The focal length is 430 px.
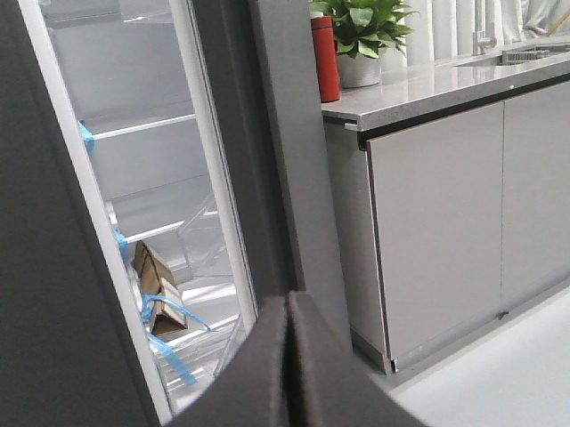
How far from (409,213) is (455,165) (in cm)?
20.9

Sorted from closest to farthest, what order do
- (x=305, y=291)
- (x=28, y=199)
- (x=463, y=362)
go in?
(x=28, y=199), (x=305, y=291), (x=463, y=362)

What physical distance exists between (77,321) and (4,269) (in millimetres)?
156

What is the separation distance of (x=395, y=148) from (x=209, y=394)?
112.3cm

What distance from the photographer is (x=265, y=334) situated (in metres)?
0.09

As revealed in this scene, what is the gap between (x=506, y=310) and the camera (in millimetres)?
1578

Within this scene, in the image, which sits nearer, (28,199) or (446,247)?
(28,199)

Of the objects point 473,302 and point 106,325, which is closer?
point 106,325

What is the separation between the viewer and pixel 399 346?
1.34m

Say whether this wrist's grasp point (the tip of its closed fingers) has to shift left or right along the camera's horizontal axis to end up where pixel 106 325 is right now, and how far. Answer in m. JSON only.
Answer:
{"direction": "left", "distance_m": 0.340}

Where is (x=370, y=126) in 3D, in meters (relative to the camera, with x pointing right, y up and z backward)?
(0.197, 0.186, -1.045)

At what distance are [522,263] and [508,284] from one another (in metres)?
0.09

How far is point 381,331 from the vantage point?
1.29 meters

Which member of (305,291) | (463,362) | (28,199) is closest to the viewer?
(28,199)

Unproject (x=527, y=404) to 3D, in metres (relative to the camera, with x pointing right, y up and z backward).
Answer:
(0.695, -0.582, -1.277)

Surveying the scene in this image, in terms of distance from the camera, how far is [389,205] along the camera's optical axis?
118.0cm

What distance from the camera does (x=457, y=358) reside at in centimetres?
149.1

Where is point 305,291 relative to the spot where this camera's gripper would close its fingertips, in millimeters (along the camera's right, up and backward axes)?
(39, -177, -927)

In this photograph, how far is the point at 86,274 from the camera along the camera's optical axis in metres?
0.78

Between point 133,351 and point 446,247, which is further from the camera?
point 446,247

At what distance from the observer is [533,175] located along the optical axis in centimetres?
145.5

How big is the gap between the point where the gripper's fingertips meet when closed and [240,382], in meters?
0.04

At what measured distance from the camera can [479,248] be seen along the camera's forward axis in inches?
56.38

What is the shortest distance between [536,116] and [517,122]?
0.09m

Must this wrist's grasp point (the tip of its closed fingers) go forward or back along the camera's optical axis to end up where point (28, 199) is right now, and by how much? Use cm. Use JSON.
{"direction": "forward", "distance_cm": 58.2}

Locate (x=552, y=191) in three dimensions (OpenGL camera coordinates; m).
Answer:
(0.913, 0.044, -1.522)

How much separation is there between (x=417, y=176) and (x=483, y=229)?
375 mm
